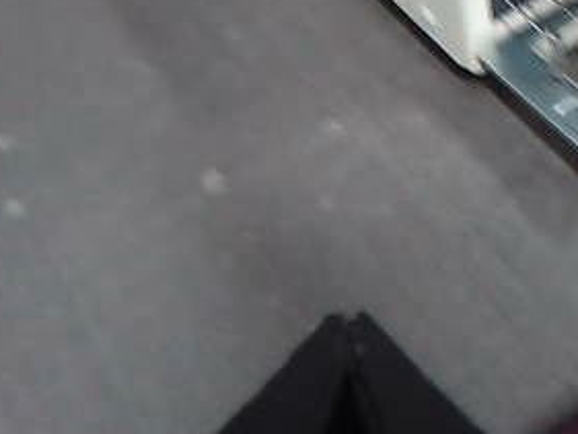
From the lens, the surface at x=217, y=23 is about 75.1 cm away.
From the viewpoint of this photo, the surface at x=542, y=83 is 57.5 cm away.
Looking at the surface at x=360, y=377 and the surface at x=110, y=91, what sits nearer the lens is the surface at x=360, y=377.
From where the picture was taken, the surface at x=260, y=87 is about 69.7 cm away.
